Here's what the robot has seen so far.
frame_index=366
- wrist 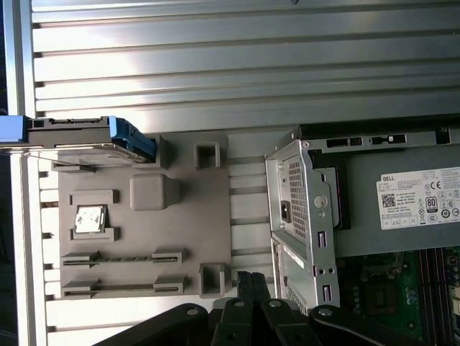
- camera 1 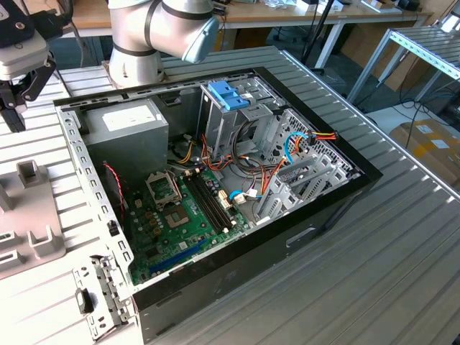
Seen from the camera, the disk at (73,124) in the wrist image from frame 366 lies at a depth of 0.217 m.
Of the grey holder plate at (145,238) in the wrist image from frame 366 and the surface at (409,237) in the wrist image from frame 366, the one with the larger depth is the grey holder plate at (145,238) in the wrist image from frame 366.
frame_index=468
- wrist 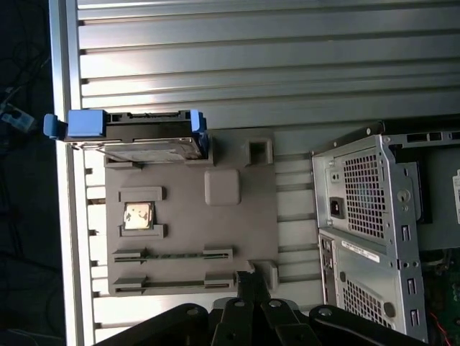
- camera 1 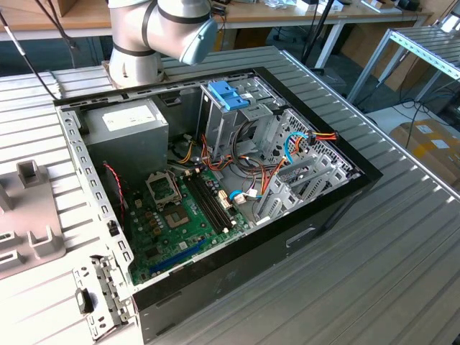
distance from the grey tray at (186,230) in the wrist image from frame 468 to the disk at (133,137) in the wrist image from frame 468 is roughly 0.176 m
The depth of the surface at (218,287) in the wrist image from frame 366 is 0.336 m.
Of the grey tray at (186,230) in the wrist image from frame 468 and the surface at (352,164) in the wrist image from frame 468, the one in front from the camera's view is the surface at (352,164) in the wrist image from frame 468.
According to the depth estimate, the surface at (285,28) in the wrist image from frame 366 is 0.382 m from the camera.
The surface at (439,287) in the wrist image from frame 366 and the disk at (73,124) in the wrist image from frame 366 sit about 0.445 m from each other.
